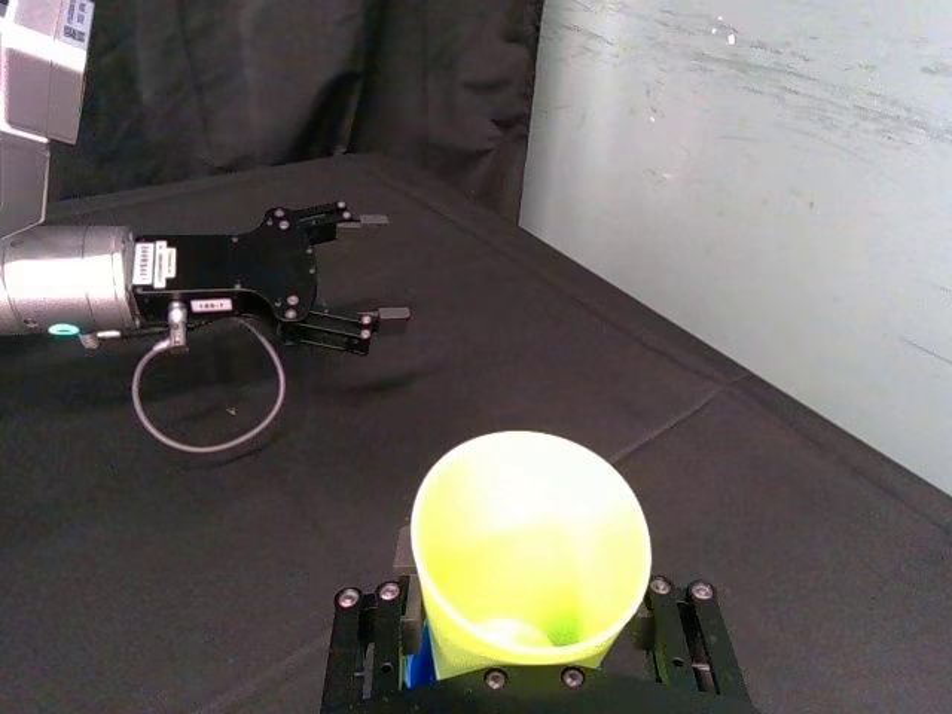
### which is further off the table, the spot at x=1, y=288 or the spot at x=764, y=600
The spot at x=1, y=288

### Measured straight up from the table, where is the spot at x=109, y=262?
5.0 in

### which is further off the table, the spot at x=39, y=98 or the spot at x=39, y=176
The spot at x=39, y=98

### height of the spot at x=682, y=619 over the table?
6.2 in

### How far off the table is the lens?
11.2 in

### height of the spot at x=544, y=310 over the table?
0.0 in

